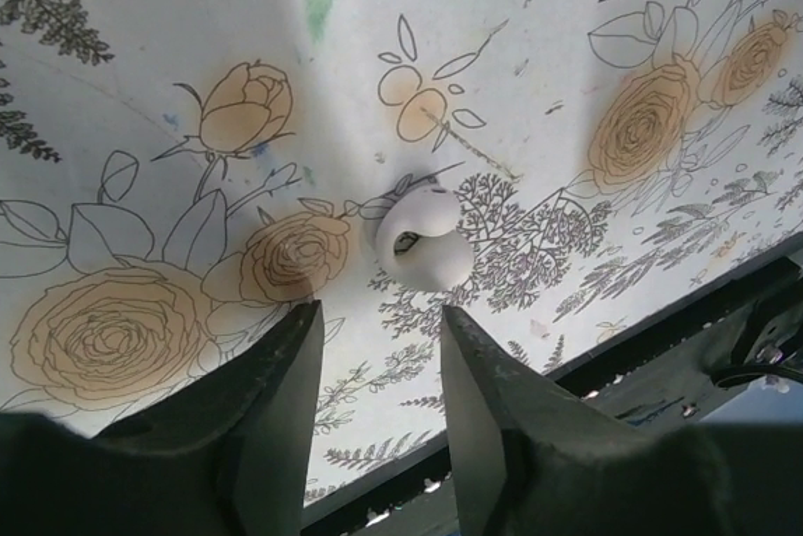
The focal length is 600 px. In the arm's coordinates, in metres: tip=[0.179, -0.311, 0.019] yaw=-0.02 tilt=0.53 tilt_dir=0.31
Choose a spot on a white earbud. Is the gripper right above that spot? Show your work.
White earbud: pixel (431, 268)
Going straight down, the gripper lands at: (361, 291)
Error right in the picture ~ 0.015 m
Error up in the picture ~ 0.009 m
Picture right, in the arm's axes = (cos(yaw), sin(yaw)) = (cos(-0.02), sin(-0.02)) = (1.000, -0.020)
Picture up, in the arm's axes = (-sin(yaw), cos(yaw)) = (0.020, 1.000)
Move = error right * picture right + error up * picture up = 0.015 * (1.000, -0.020) + 0.009 * (0.020, 1.000) = (0.015, 0.009) m
New position = tip + move = (0.179, -0.311) + (0.015, 0.009) = (0.194, -0.302) m
Distance to move = sqrt(0.015**2 + 0.009**2) = 0.017 m
Lined up (within 0.02 m)? 0.017 < 0.02, so yes
